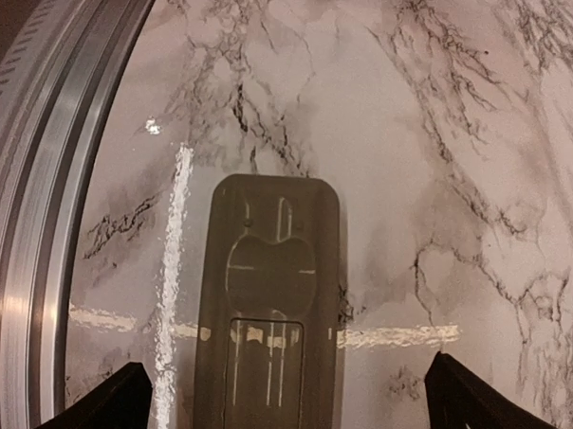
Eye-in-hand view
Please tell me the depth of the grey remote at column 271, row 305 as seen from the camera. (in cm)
10.3
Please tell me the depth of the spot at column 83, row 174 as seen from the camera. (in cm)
14.1
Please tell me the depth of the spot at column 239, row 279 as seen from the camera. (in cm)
10.6
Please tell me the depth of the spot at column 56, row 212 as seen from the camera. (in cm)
13.4
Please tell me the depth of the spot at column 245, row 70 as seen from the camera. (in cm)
16.3
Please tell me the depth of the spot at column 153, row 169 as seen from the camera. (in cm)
14.2
